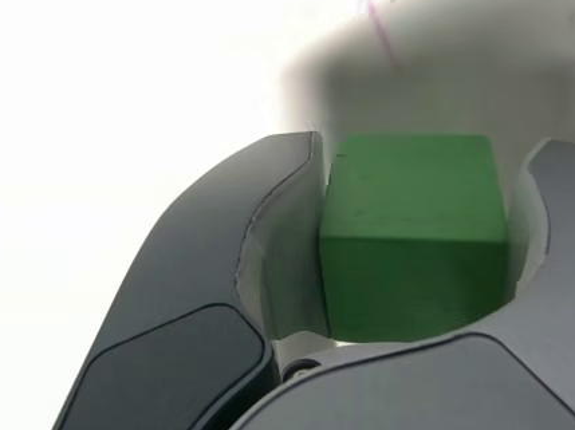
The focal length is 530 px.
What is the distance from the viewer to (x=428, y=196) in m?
0.11

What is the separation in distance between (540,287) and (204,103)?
123mm

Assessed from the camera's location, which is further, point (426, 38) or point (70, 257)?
point (70, 257)

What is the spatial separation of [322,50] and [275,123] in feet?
0.10

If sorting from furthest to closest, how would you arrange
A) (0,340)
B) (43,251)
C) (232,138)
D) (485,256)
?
(0,340) → (43,251) → (232,138) → (485,256)

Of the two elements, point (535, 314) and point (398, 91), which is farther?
point (398, 91)

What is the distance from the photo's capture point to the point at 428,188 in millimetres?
114

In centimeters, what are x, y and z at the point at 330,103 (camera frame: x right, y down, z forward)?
(1.3, -3.4, 15.6)

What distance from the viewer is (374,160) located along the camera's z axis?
0.409 ft

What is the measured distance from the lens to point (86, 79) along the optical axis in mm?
164

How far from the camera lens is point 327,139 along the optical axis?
0.17m

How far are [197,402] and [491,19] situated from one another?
0.12 metres

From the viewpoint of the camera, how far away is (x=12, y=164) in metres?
0.19

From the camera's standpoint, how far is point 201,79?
158 mm

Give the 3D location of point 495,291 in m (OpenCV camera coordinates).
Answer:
(0.043, 0.016, 0.106)

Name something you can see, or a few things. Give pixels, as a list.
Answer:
- green cube [413,232]

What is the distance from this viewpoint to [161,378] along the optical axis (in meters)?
0.07

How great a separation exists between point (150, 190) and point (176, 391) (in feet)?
0.44
